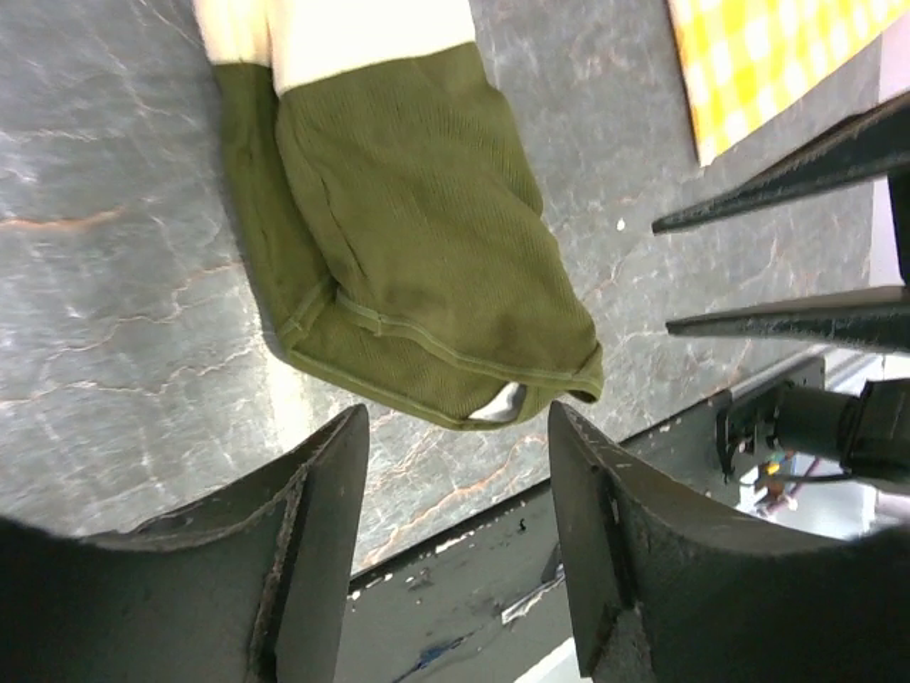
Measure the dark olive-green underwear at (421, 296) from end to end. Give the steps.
True span ≈ 17.8 cm
Opposite edges: (357, 70), (459, 429)
Span in pixels = sqrt((459 - 357)^2 + (429 - 70)^2) = 373 px
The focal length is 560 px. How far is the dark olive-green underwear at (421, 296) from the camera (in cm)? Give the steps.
Distance = focal length * true span / span in pixels = 560 * 17.8 / 373 = 26.7 cm
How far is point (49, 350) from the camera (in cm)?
19.2
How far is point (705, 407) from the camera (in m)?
0.459
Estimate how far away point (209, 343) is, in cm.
22.4
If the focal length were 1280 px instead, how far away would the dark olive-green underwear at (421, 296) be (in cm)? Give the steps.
Distance = focal length * true span / span in pixels = 1280 * 17.8 / 373 = 61.1 cm
